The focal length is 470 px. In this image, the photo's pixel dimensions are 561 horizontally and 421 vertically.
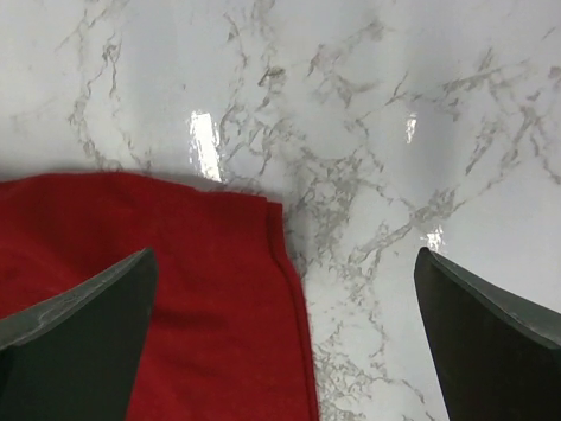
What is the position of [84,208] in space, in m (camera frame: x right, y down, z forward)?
(-0.094, -0.001, 0.223)

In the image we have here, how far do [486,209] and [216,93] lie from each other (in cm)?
13.5

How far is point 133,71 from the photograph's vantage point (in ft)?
0.72

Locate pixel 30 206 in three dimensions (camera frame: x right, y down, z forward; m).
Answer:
(-0.122, -0.002, 0.227)

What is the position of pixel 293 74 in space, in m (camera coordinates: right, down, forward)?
(0.006, -0.062, 0.207)

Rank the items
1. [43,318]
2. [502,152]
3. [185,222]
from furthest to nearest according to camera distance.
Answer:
[185,222], [502,152], [43,318]

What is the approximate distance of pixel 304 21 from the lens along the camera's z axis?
20.1 centimetres

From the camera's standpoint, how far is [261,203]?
0.714 ft

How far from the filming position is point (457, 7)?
0.616 ft

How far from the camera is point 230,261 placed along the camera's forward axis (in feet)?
0.74

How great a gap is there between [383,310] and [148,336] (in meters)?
0.12

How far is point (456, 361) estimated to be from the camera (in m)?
0.12

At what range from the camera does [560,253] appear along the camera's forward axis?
20.6 centimetres

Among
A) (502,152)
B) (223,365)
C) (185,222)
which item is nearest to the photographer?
(502,152)

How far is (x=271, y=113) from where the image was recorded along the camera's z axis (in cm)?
21.4

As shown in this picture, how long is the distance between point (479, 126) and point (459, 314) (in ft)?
0.38

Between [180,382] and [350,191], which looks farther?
[180,382]

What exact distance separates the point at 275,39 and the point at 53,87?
11.5 centimetres

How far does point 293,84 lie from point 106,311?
135 millimetres

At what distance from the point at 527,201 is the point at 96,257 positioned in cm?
20.2

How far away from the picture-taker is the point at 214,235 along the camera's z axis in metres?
0.22

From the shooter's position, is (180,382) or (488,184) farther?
(180,382)
